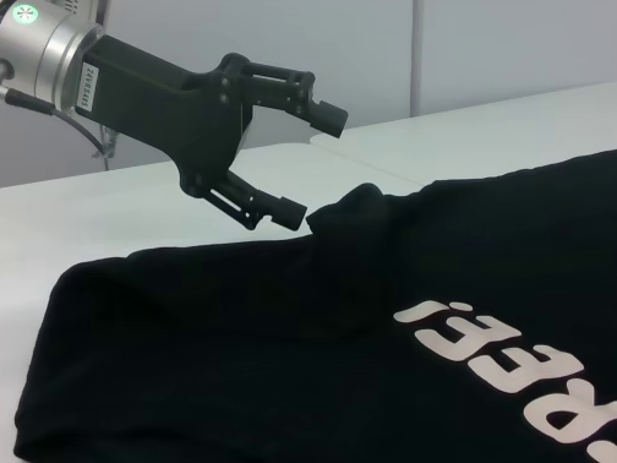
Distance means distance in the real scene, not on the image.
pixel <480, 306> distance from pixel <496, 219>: 0.152 metres.
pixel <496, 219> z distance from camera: 0.580 metres.
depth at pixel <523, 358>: 0.390 metres.
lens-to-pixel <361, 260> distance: 0.482 metres.
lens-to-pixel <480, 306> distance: 0.445 metres.
